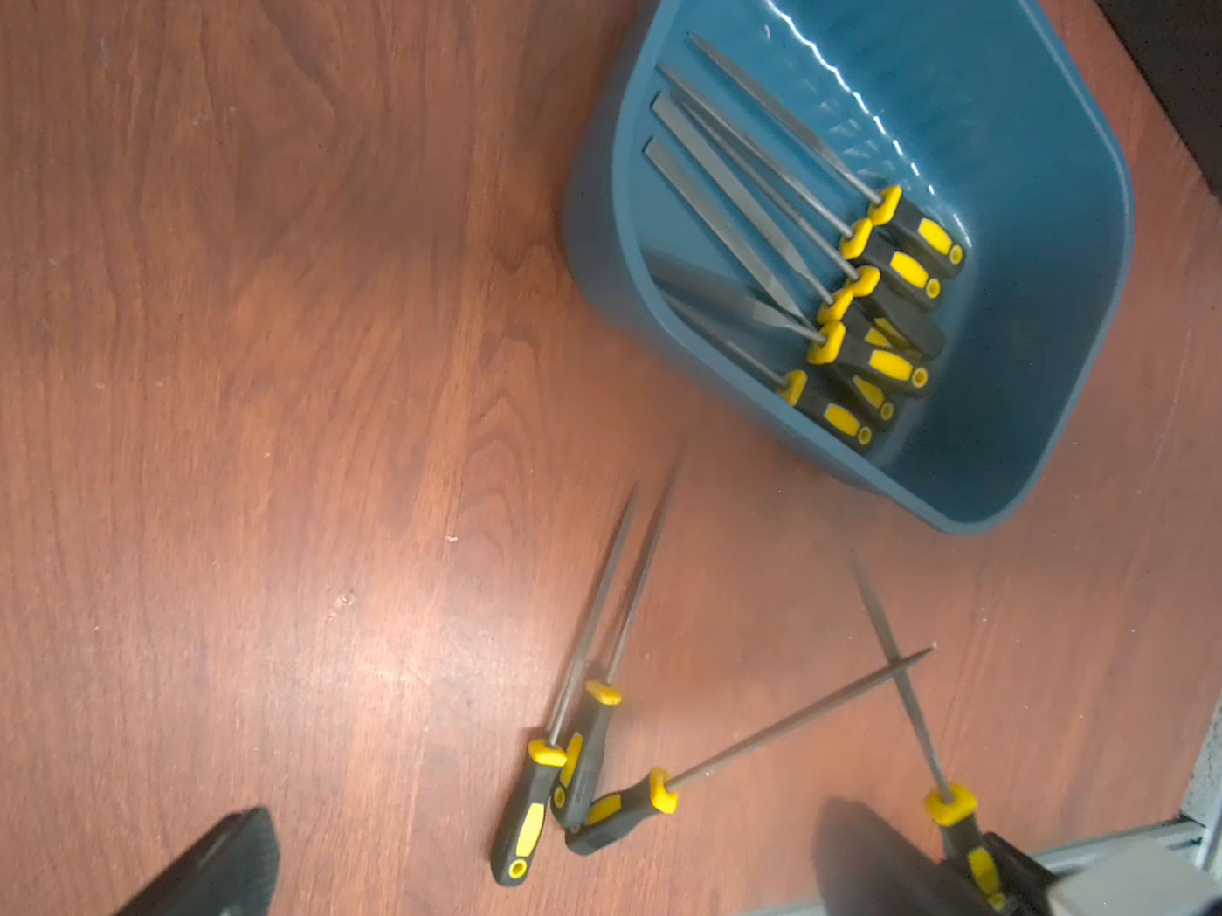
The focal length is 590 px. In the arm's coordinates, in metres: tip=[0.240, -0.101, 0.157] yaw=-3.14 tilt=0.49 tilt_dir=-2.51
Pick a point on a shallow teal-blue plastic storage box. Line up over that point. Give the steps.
Shallow teal-blue plastic storage box: pixel (909, 51)
Going straight down, the gripper lands at: (401, 555)
Error right in the image ≈ 0.199 m
Error up in the image ≈ 0.183 m
Image right, in the arm's axes = (cos(yaw), sin(yaw)) = (cos(-3.14), sin(-3.14)) = (-1.000, -0.002)
Image up, in the arm's axes = (-sin(yaw), cos(yaw)) = (0.002, -1.000)
Move = error right * image right + error up * image up = 0.199 * (-1.000, -0.002) + 0.183 * (0.002, -1.000) = (-0.199, -0.183) m
Target = tip + move = (0.240, -0.101) + (-0.199, -0.183) = (0.041, -0.284) m
Distance to move = sqrt((-0.199)^2 + (-0.183)^2) = 0.270 m
Lined up before moving (within 0.02 m)? 0.270 >= 0.02, so no
